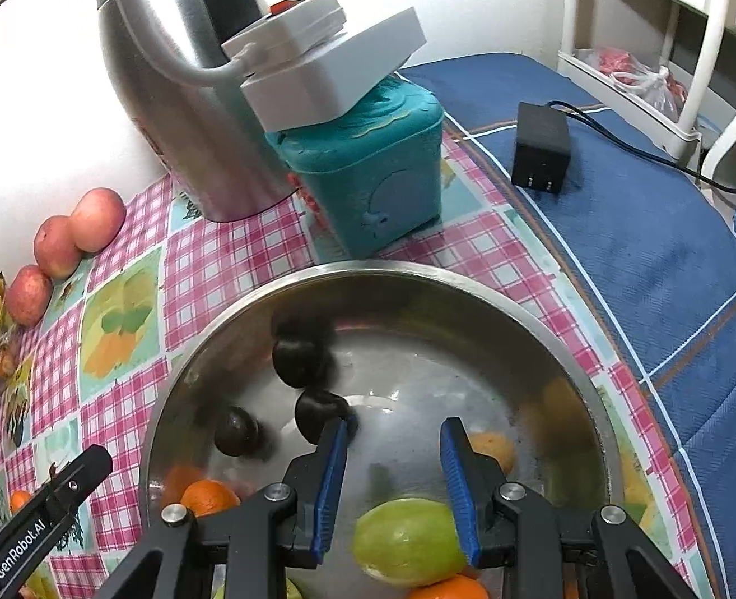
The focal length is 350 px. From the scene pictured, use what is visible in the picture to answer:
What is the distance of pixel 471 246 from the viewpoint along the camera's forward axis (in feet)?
0.67

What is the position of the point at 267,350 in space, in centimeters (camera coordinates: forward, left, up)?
(18.2, 5.6, -2.7)

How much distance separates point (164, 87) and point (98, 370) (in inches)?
8.85

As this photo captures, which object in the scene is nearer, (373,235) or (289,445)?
(289,445)

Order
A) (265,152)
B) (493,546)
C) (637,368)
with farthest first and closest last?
(265,152) → (637,368) → (493,546)

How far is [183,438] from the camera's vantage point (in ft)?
0.53

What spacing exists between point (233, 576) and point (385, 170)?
16.4 centimetres

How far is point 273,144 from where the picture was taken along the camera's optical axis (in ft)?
0.54

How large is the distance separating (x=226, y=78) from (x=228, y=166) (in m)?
0.13

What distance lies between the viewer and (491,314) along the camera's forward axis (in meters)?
0.15

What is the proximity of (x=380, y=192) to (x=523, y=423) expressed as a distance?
134 millimetres

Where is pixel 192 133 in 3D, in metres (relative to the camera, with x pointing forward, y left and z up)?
(0.192, 0.119, 0.116)

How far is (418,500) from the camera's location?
0.398 ft

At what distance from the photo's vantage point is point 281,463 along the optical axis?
163 mm

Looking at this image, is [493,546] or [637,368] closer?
[493,546]

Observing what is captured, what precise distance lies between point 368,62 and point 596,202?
0.18 metres

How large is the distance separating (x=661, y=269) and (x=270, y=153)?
28.4 centimetres

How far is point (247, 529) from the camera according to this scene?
5.9cm

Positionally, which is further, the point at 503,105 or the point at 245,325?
the point at 503,105

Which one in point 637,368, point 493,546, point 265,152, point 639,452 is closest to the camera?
point 493,546

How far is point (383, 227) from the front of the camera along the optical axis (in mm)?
193

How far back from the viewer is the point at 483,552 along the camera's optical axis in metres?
0.06

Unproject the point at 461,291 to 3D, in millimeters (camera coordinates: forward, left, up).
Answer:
(151, -42, 4)
